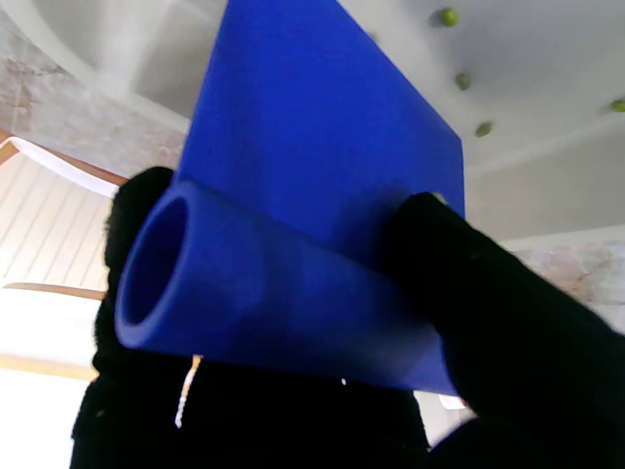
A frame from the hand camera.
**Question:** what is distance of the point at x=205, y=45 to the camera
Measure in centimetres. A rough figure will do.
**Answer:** 14

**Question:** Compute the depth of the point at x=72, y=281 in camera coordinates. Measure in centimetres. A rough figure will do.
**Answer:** 28

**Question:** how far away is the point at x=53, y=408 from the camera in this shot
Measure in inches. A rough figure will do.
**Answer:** 9

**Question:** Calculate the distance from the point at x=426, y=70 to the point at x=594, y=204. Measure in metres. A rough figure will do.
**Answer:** 0.09

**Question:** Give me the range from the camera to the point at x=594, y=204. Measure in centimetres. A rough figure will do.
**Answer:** 16

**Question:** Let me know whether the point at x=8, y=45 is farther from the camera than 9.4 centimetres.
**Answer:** Yes

